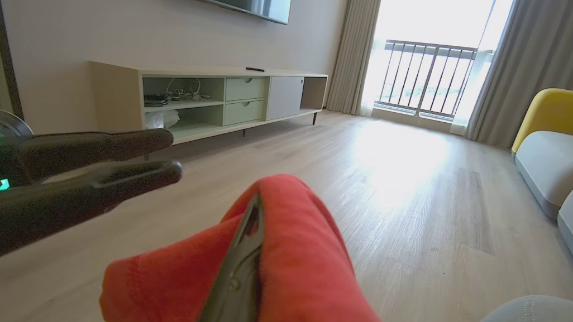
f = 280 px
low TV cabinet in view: Yes
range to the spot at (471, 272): 1.0 m
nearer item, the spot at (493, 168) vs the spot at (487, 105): The spot at (493, 168)
